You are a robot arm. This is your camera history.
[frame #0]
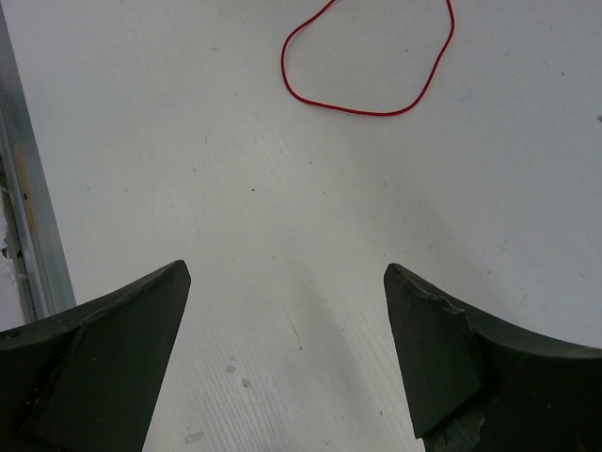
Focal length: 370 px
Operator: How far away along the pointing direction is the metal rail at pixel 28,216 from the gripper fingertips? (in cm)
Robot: 14.2
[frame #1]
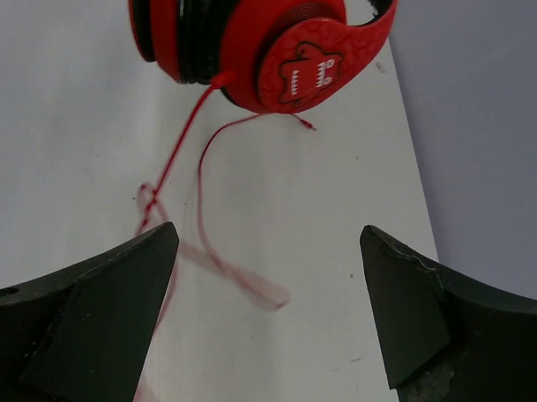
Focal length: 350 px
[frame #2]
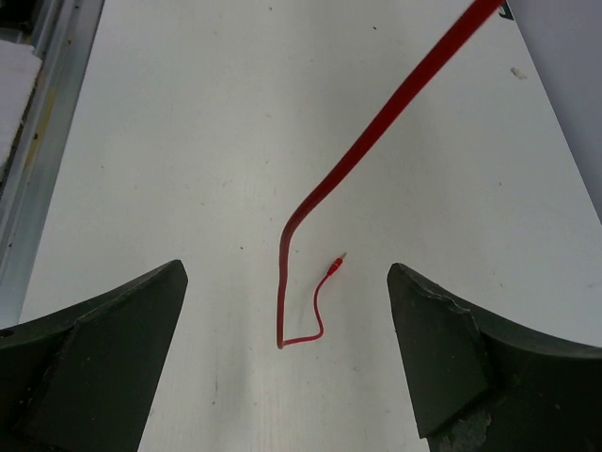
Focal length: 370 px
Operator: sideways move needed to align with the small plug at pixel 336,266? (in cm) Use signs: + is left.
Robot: -4.2
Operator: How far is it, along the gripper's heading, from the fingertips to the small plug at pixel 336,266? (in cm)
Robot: 13.2
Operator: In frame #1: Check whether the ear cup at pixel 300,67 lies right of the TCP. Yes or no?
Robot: Yes
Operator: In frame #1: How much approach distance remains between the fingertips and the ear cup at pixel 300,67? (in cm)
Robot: 9.3
